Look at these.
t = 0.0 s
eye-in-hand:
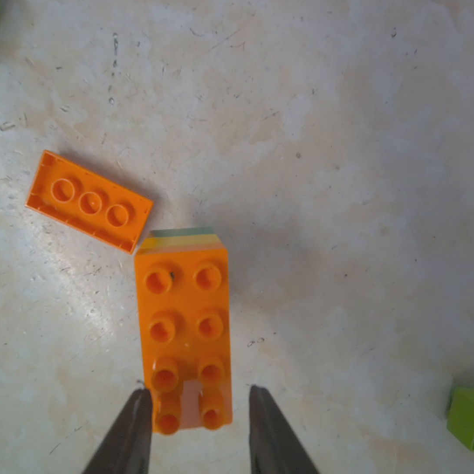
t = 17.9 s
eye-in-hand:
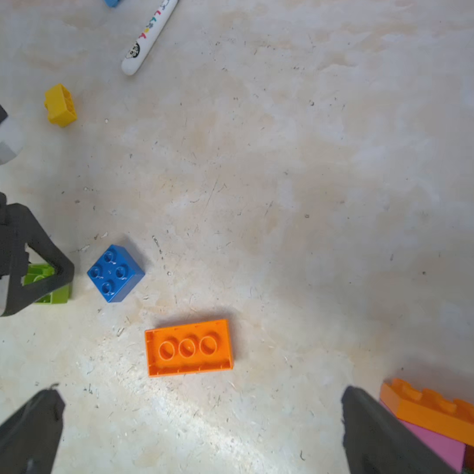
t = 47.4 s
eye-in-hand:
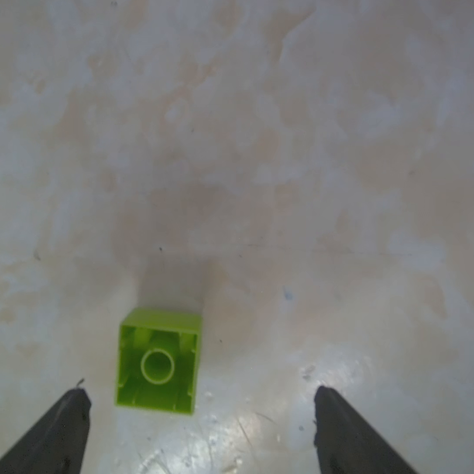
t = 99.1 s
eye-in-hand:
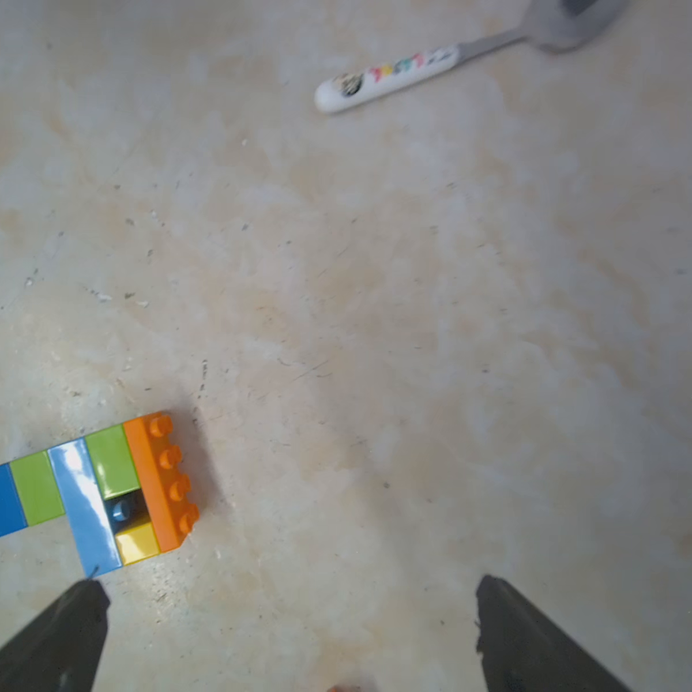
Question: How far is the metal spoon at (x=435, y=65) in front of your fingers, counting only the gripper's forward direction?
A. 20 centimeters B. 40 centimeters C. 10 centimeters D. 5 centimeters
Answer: A

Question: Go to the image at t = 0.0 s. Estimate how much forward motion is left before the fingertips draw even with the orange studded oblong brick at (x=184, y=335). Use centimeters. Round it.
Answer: 2 centimeters.

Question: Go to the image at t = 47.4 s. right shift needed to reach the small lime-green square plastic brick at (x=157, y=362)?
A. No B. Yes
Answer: A

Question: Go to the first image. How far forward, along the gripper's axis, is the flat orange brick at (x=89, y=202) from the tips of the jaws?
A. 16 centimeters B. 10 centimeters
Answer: B

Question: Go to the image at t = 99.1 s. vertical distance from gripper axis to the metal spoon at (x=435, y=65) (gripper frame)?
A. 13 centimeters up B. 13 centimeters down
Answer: A

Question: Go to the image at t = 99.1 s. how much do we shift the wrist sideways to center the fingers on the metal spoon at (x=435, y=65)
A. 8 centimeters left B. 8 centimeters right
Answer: B

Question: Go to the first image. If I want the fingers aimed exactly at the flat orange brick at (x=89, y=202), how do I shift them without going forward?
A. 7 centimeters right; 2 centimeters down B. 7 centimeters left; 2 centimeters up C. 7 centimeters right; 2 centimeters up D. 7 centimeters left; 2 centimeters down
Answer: B

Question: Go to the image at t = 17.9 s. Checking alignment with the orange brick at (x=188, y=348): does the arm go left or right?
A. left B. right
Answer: A

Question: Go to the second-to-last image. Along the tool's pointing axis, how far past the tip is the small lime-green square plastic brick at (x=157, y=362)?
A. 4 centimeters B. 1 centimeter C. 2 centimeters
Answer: C

